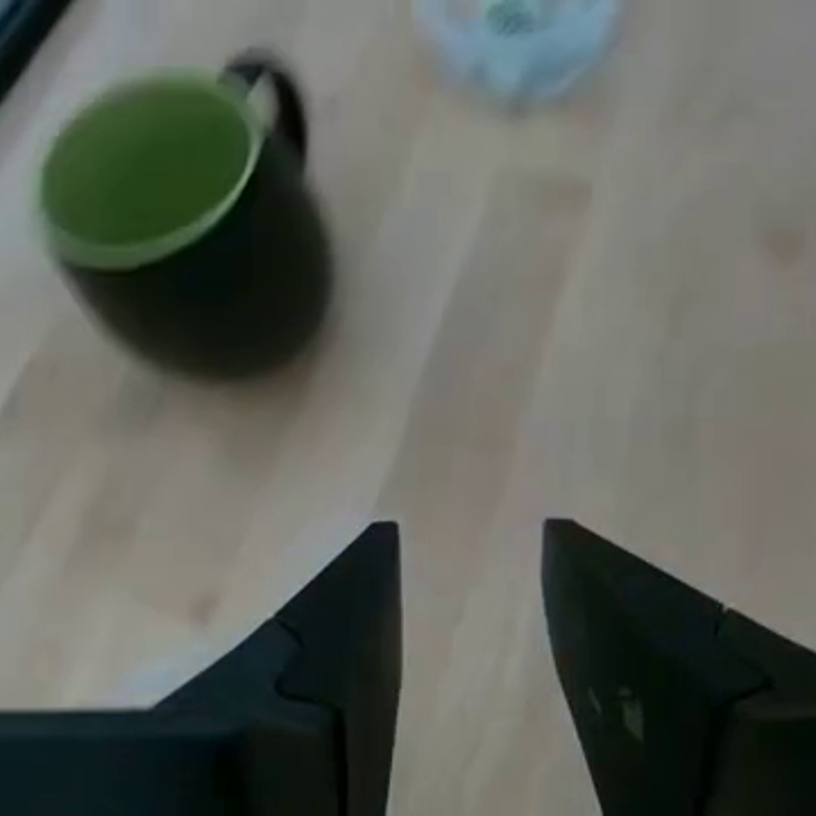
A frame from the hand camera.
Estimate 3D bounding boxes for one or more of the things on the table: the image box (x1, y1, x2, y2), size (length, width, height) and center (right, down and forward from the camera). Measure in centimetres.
- black and green mug: [41, 52, 331, 376], [11.8, 9.1, 10.4], [-7.9, -7.1, 30.1] cm

